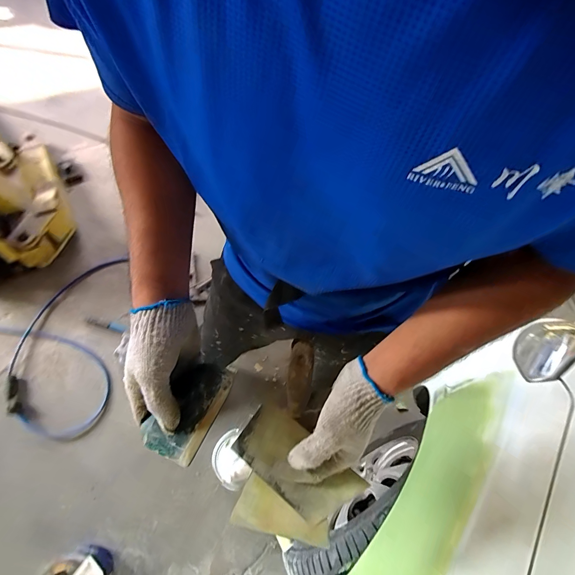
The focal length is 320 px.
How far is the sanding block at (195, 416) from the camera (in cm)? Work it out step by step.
Edges: (210, 364), (160, 456)
Real size ≈ 11.1 cm
Size in pixels = √((210 - 160)² + (456 - 364)²) = 105 px
Depth = focal length × real size / size in pixels = 320 × 11.1 / 105 = 33.8 cm
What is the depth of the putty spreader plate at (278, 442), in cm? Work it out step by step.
Edges: (247, 422), (342, 505)
Real size ≈ 14.4 cm
Size in pixels = √((342 - 247)² + (505 - 422)²) = 126 px
Depth = focal length × real size / size in pixels = 320 × 14.4 / 126 = 36.6 cm
